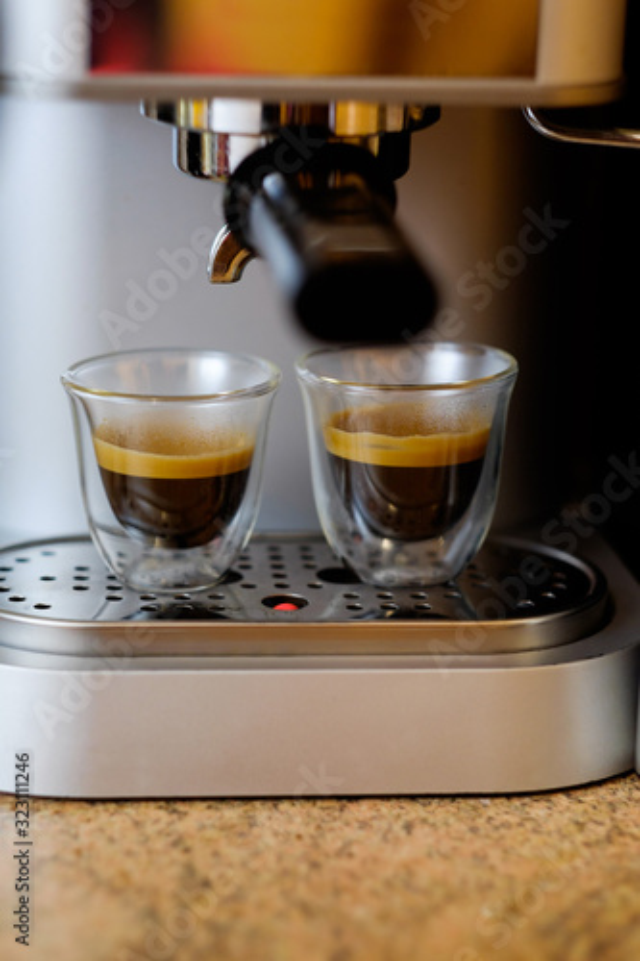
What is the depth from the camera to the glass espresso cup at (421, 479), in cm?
65.7
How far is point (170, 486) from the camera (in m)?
0.651
